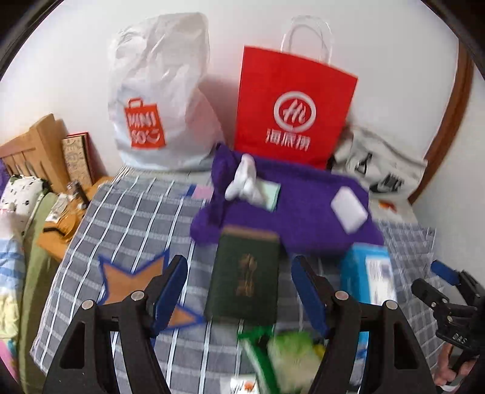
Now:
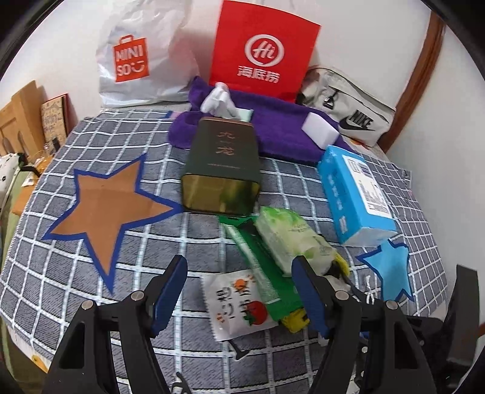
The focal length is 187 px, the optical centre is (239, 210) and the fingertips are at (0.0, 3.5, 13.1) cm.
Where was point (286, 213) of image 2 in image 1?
[294, 342]
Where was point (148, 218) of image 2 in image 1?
[175, 323]
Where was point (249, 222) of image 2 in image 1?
[263, 339]
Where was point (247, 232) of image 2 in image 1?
[260, 350]
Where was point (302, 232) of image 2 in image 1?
[302, 364]
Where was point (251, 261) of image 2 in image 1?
[259, 374]
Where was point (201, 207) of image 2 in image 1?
[222, 318]
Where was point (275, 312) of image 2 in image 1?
out of view
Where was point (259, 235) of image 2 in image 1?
[268, 357]
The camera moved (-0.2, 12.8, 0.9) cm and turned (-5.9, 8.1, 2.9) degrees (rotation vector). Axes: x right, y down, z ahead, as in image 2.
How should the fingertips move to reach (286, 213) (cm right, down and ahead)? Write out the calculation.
In image 1: (294, 342)
Lens distortion: too large to triangulate
Depth by eye ≈ 17.5 cm
Right of the camera = (x − centre x) × depth ÷ focal length = (286 − 239) × 17.5 ÷ 187 = 4.4 cm
Down from the camera = (y − centre y) × depth ÷ focal length = (213 − 210) × 17.5 ÷ 187 = 0.3 cm
Offset = (right, down, depth) − fingertips = (4.4, 0.3, 17.5) − (0.0, 3.5, 13.1) = (4.4, -3.2, 4.4) cm
Would the fingertips close on that exact spot? no
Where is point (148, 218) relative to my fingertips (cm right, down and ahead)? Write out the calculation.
In image 1: (175, 323)
Lens distortion: too large to triangulate
Depth by eye ≈ 19.4 cm
Right of the camera ≈ -10.4 cm
Down from the camera ≈ 0.9 cm
Offset = (right, down, depth) − fingertips = (-10.4, 0.9, 19.4) − (0.0, 3.5, 13.1) = (-10.4, -2.6, 6.3) cm
Would the fingertips close on that exact spot? no
